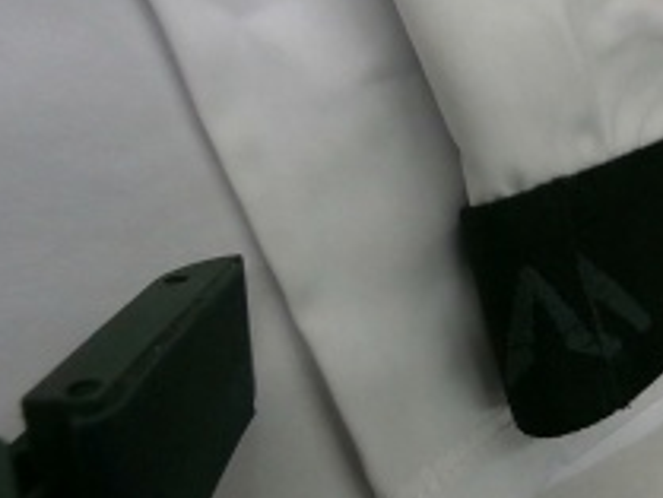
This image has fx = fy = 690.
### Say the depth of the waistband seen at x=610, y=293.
4.0 inches

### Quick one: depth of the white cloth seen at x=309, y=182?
4.5 inches

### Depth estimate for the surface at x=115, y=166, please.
4.2 inches

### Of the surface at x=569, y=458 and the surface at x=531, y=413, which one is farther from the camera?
the surface at x=569, y=458

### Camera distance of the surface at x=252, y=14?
4.5 inches

